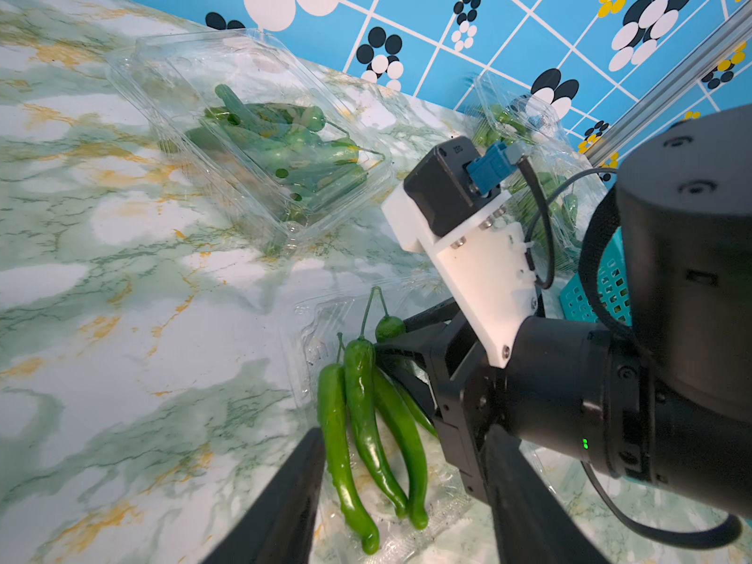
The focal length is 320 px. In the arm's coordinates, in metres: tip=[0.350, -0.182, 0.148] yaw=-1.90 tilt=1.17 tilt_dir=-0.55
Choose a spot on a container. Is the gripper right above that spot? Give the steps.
Container: at (289, 171)
Where the gripper would land: (295, 482)
Error right in the picture ≈ -0.054 m
Error up in the picture ≈ 0.168 m
Picture right, in the arm's axes = (cos(yaw), sin(yaw)) = (cos(-1.90), sin(-1.90)) = (-0.323, -0.946)
Picture up, in the arm's axes = (-sin(yaw), cos(yaw)) = (0.946, -0.323)
Move = error right × picture right + error up × picture up = -0.054 × (-0.323, -0.946) + 0.168 × (0.946, -0.323) = (0.176, -0.003) m
New position = tip + move = (0.350, -0.182) + (0.176, -0.003) = (0.526, -0.185) m
Distance to move = √(0.176² + (-0.003)²) = 0.176 m
Lined up (within 0.02 m)? 0.176 ≥ 0.02, so no
